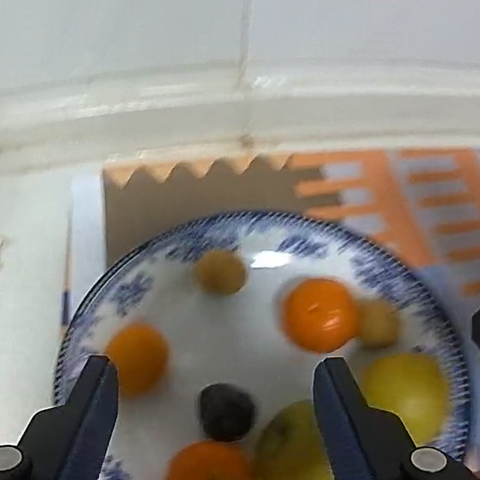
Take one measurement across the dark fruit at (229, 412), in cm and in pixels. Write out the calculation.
True size ≈ 2.6 cm
Edge pixels: (198, 412), (256, 412)
Size in pixels = 256 − 198 = 58 px
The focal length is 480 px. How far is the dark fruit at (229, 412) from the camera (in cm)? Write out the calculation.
Distance = focal length × true size / size in pixels = 480 × 2.6 / 58 = 21.5 cm
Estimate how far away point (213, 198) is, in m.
0.317
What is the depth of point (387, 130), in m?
0.368
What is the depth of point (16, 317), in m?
0.267
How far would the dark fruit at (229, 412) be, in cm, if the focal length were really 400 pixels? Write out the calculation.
Distance = focal length × true size / size in pixels = 400 × 2.6 / 58 = 17.9 cm
